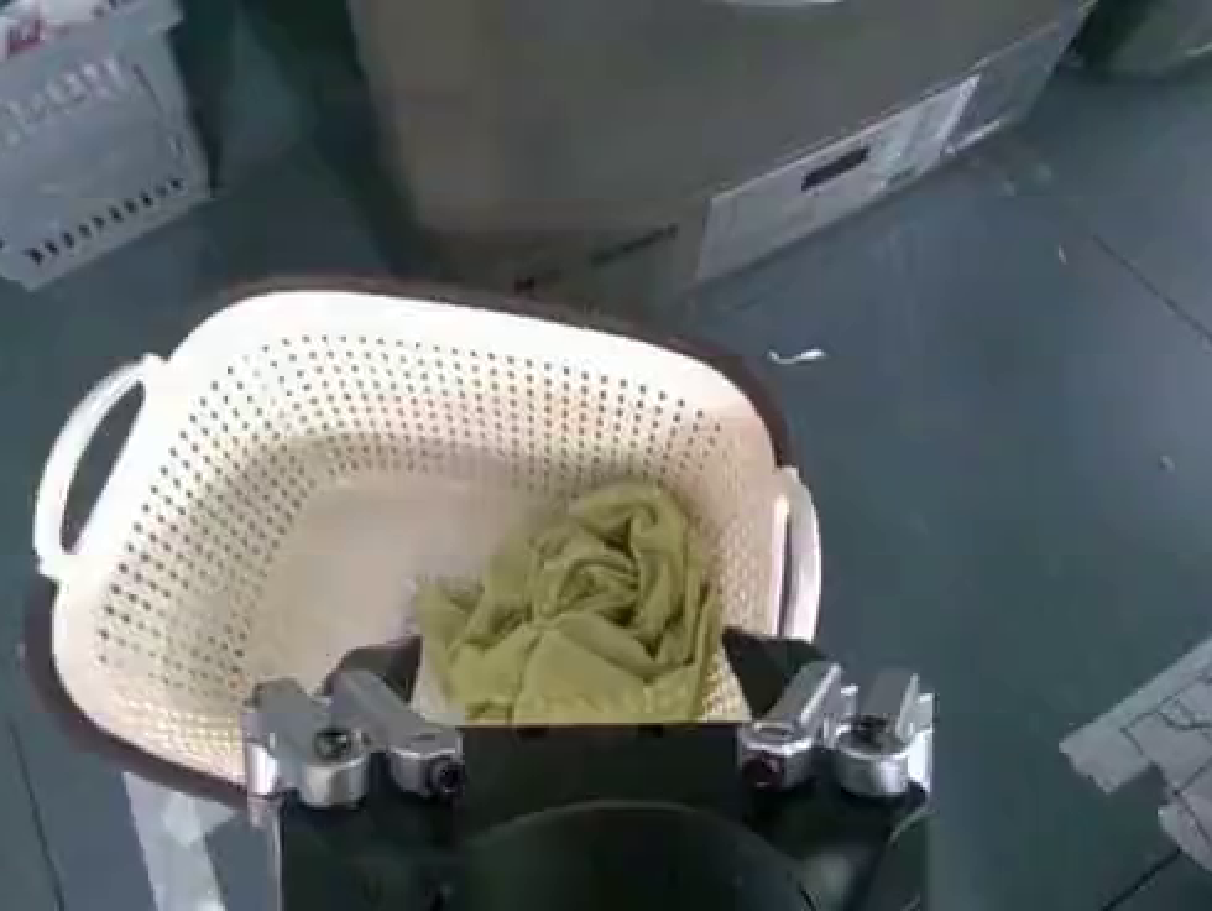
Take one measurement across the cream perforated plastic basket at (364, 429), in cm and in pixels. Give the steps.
True span ≈ 38.1 cm
Opposite edges: (57, 585), (753, 410)
Span in pixels = sqrt((753 - 57)^2 + (585 - 410)^2) = 718 px
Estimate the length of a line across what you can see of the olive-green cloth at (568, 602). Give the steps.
True span ≈ 20.9 cm
Opposite edges: (416, 602), (716, 602)
Span in pixels = 716 - 416 = 300 px
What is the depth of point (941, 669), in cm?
57.5
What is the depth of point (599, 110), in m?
0.515
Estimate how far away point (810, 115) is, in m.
0.614
